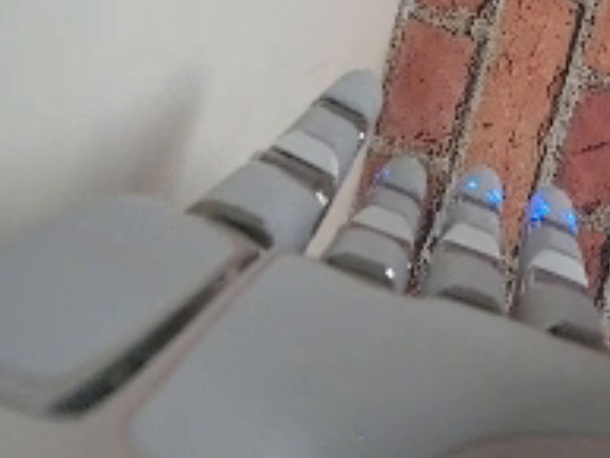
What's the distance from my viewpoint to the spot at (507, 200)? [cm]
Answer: 50.8 centimeters
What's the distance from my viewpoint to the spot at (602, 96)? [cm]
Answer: 48.3 centimeters
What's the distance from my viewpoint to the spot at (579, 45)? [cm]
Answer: 48.5 centimeters
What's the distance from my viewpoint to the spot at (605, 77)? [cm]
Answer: 48.2 centimeters
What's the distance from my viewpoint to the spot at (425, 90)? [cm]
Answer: 51.7 centimeters
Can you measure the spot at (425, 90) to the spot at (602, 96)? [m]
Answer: 0.133 meters
